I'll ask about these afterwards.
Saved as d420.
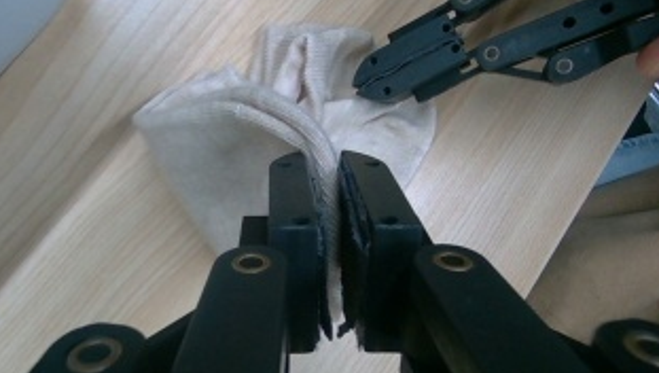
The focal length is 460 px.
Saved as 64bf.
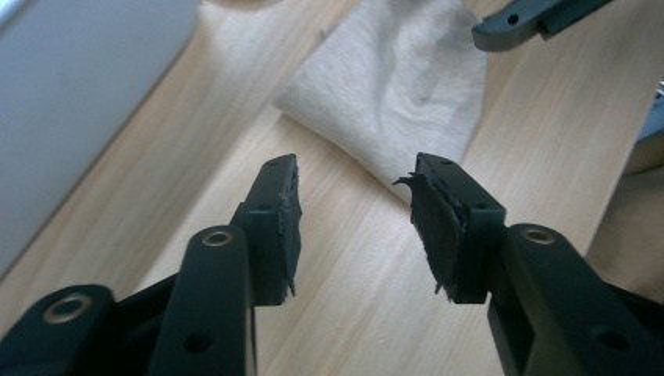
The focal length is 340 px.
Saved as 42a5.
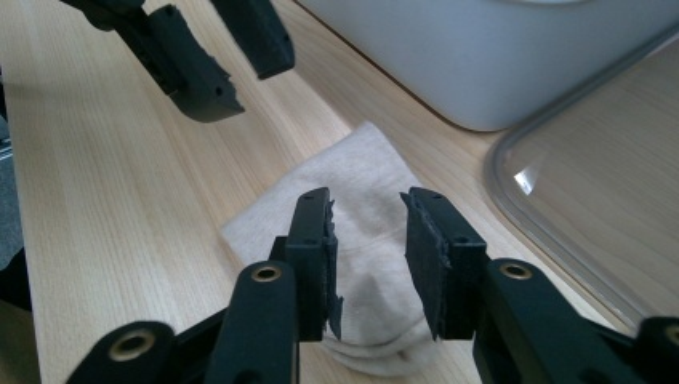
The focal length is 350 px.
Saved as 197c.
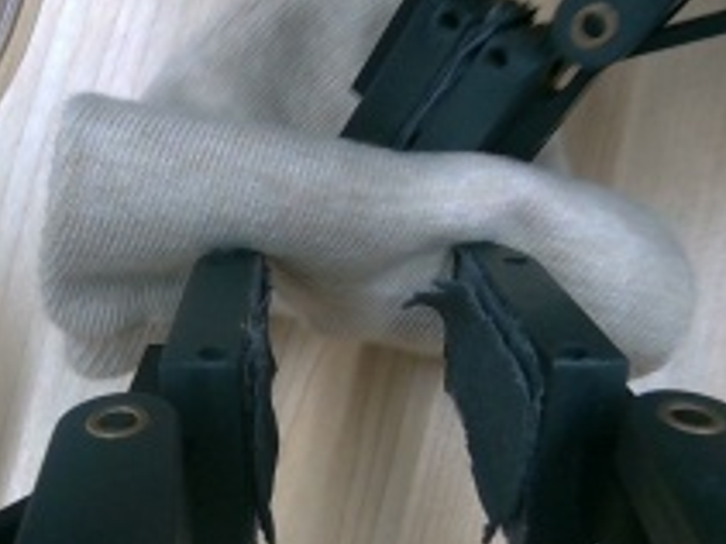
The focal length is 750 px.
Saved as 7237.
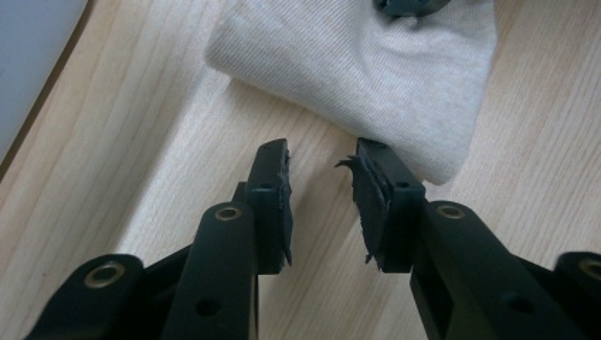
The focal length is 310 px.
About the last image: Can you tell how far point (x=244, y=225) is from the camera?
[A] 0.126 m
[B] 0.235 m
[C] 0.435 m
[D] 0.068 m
[D]
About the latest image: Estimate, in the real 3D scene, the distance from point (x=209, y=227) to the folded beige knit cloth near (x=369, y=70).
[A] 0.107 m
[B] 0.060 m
[B]
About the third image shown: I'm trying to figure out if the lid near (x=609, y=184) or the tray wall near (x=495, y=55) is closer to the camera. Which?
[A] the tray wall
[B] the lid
[A]
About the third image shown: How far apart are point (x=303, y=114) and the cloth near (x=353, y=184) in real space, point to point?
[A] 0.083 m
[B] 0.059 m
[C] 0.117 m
[A]
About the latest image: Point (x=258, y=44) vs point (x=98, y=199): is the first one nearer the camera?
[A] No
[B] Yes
[B]
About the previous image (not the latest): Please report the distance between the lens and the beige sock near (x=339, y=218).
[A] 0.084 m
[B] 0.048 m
[A]
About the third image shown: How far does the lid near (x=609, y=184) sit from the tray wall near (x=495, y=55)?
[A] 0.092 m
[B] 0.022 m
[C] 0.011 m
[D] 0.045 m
[A]
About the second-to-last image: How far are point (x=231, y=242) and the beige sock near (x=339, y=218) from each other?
0.012 m.
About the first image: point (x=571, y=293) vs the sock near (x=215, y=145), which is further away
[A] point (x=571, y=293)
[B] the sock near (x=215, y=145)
[A]
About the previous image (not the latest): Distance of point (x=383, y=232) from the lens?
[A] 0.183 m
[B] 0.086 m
[B]
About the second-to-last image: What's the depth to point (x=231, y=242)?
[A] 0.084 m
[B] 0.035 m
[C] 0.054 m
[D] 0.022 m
[A]
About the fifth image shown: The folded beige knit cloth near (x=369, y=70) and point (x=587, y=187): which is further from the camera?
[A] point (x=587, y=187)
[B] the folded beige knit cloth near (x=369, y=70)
[A]
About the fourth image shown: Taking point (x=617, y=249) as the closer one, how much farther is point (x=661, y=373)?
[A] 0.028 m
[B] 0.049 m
[B]
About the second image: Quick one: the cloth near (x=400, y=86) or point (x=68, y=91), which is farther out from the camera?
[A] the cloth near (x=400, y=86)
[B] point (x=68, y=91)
[A]
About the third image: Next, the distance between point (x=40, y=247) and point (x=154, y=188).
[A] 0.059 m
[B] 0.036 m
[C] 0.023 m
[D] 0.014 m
[A]
